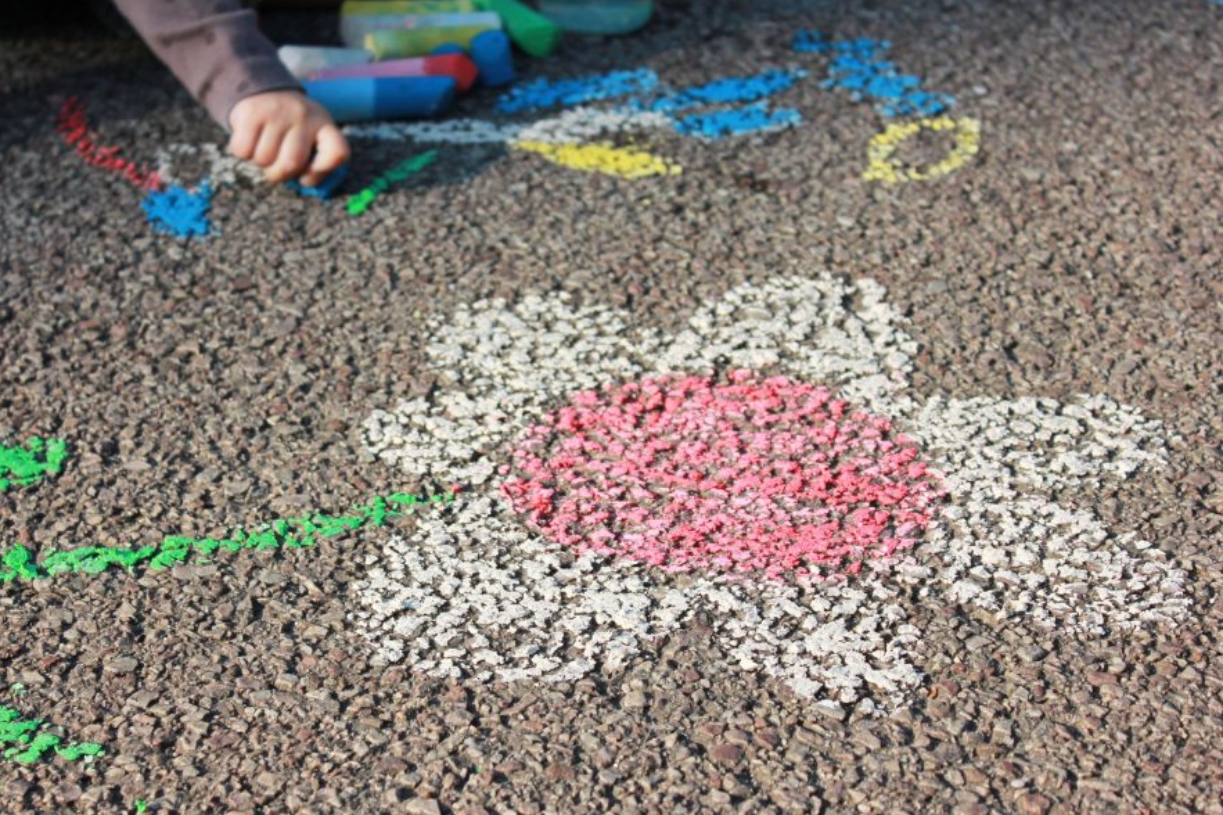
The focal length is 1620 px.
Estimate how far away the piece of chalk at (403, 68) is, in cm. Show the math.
Edges: (310, 72), (473, 86)
Real size ~ 24.4 cm
Size in the image = sqrt((473 - 310)**2 + (86 - 72)**2) = 164 px
Depth = focal length * real size / size in the image = 1620 * 24.4 / 164 = 241.0 cm
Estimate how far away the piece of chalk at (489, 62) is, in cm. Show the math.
Edges: (491, 30), (491, 87)
Real size ~ 8.7 cm
Size in the image = 87 - 30 = 57 px
Depth = focal length * real size / size in the image = 1620 * 8.7 / 57 = 247.3 cm
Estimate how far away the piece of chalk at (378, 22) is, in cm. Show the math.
Edges: (340, 33), (495, 14)
Real size ~ 25.1 cm
Size in the image = sqrt((495 - 340)**2 + (33 - 14)**2) = 156 px
Depth = focal length * real size / size in the image = 1620 * 25.1 / 156 = 260.7 cm
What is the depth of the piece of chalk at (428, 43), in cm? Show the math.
Edges: (362, 40), (495, 29)
Real size ~ 20.7 cm
Size in the image = sqrt((495 - 362)**2 + (40 - 29)**2) = 133 px
Depth = focal length * real size / size in the image = 1620 * 20.7 / 133 = 252.1 cm
